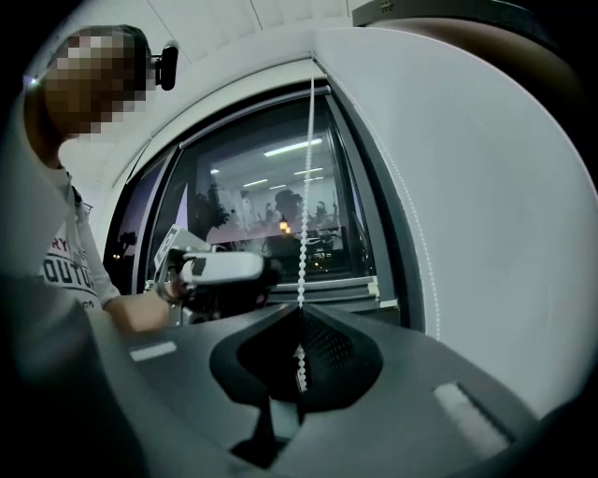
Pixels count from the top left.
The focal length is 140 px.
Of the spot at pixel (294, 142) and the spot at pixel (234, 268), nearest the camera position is the spot at pixel (234, 268).
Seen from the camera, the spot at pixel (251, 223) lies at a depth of 37.1 cm.
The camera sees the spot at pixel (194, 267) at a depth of 12.3 cm.
